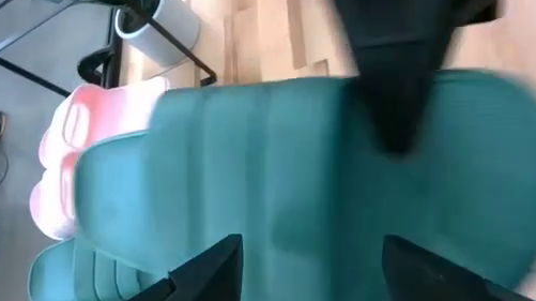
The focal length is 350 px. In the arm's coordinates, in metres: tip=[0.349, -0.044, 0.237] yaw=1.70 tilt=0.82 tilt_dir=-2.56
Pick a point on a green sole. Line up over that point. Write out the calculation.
Green sole: at (310, 196)
Where the gripper would land: (318, 251)
Error right in the picture ~ 0.000 m
Error up in the picture ~ 0.016 m
Picture right, in the arm's axes = (cos(yaw), sin(yaw)) = (cos(1.70), sin(1.70)) = (-0.129, 0.992)
Picture up, in the arm's axes = (-sin(yaw), cos(yaw)) = (-0.992, -0.129)
Move = error right * picture right + error up * picture up = 0.000 * (-0.129, 0.992) + 0.016 * (-0.992, -0.129) = (-0.016, -0.002) m
Goal = tip + move = (0.349, -0.044) + (-0.016, -0.002) = (0.333, -0.046) m
Distance to move = sqrt((-0.016)**2 + (-0.002)**2) = 0.016 m
Already lined up (within 0.02 m)? 0.016 < 0.02, so yes
